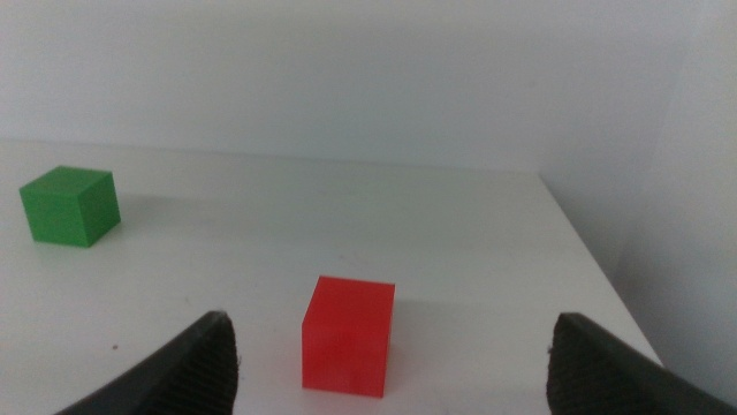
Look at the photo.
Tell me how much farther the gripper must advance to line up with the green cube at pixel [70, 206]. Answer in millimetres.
Approx. 301 millimetres.
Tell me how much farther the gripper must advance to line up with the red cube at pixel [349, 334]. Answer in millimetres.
Approx. 155 millimetres.
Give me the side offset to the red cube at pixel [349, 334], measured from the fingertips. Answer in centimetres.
Left by 1.8 centimetres.
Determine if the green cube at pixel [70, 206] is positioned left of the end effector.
Yes.
